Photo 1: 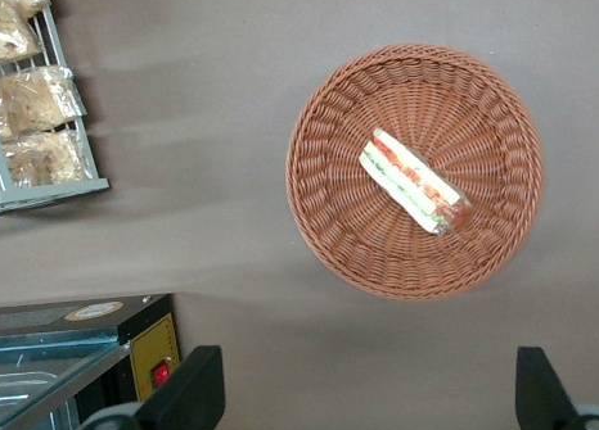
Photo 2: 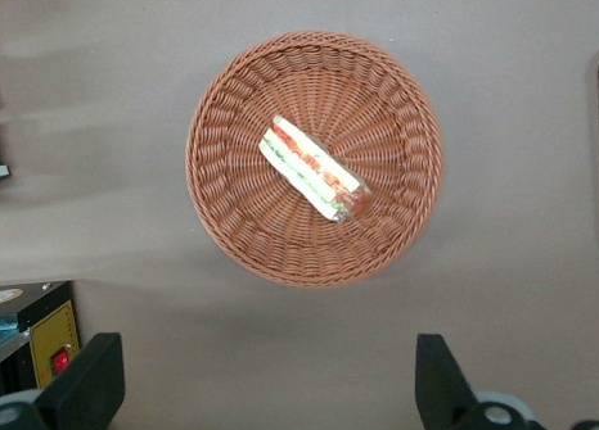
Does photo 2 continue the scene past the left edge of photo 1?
no

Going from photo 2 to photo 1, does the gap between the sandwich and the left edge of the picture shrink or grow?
grow

